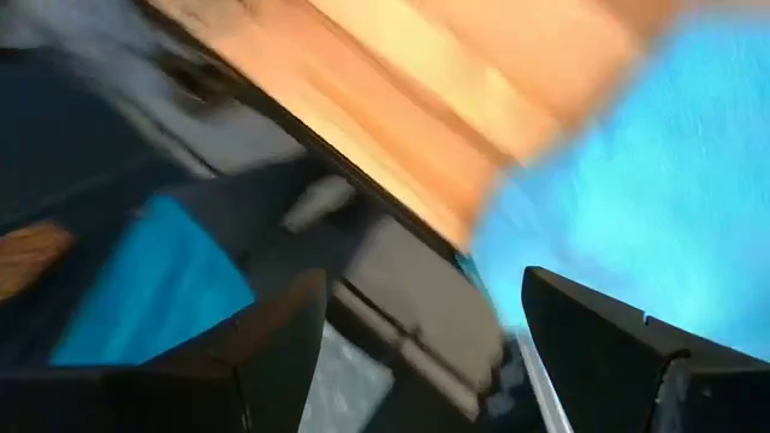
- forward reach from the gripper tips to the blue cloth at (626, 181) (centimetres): 11.1
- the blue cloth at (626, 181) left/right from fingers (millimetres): right by 118
